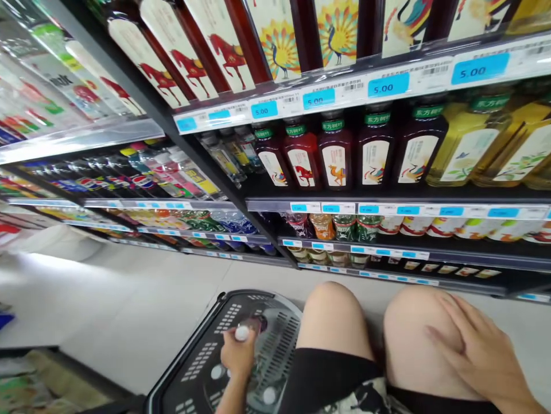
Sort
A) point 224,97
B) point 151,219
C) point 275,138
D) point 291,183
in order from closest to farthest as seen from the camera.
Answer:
point 224,97, point 275,138, point 291,183, point 151,219

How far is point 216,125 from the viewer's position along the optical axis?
311 mm

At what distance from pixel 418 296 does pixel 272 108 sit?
50.7 cm

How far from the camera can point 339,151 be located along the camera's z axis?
0.35m

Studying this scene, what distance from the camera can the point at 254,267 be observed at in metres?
1.22

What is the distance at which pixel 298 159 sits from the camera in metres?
0.40

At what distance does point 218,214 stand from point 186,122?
0.45m

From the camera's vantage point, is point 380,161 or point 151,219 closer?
point 380,161

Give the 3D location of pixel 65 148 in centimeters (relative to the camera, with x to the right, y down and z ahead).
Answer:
(-52.5, -19.4, 50.2)

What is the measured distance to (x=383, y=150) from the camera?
325 mm

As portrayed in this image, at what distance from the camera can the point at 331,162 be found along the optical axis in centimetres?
38.0

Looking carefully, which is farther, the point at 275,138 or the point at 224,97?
the point at 275,138

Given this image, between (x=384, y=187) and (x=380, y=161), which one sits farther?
(x=384, y=187)

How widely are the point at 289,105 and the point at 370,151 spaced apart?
7.51 inches

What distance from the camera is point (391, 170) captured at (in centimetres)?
37.3

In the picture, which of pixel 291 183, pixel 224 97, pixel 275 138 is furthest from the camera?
pixel 291 183

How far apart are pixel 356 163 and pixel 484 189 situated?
0.967 ft

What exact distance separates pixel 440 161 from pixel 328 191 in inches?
9.67

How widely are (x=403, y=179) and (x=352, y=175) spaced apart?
106 millimetres

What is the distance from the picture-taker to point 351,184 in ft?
1.43

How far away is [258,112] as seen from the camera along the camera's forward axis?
0.877ft

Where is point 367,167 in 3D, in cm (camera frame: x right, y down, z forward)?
(19.5, -11.0, 36.9)

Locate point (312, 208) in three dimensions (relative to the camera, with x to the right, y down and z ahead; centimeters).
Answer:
(9.4, 0.6, 45.9)
